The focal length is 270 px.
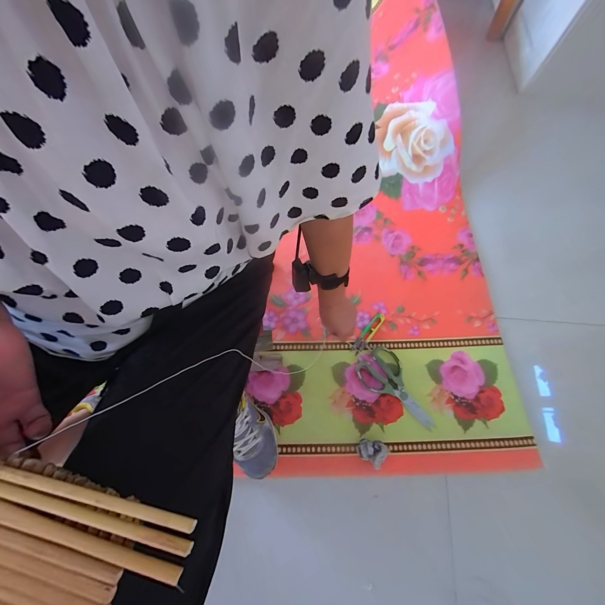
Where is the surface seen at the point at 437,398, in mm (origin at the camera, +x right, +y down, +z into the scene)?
(308, 219, 615)

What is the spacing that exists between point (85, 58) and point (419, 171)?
88.9cm

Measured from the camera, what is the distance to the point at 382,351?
2.123 feet

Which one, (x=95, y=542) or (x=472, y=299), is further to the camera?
(x=472, y=299)

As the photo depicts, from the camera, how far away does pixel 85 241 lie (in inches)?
7.86

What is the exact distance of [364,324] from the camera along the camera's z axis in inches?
26.81

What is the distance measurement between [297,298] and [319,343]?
0.131 m

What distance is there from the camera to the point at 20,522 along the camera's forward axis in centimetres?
15.2

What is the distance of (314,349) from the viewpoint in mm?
657

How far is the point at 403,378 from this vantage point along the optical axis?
62.6 cm

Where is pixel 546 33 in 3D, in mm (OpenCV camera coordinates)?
(799, -879, 880)

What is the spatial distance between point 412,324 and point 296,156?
562 millimetres

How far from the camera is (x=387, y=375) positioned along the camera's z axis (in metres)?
0.627

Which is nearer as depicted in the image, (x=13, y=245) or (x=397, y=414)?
(x=13, y=245)

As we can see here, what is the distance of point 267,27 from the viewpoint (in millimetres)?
148

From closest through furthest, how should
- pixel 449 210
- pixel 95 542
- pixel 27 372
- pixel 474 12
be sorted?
pixel 95 542 → pixel 27 372 → pixel 449 210 → pixel 474 12

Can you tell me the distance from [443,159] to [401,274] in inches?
15.32

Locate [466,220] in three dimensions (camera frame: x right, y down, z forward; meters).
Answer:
(0.480, -0.242, 0.790)

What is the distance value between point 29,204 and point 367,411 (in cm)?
62.4

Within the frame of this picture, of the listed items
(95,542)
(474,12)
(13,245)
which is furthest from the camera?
(474,12)

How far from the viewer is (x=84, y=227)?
0.189m

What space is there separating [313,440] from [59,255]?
561 millimetres
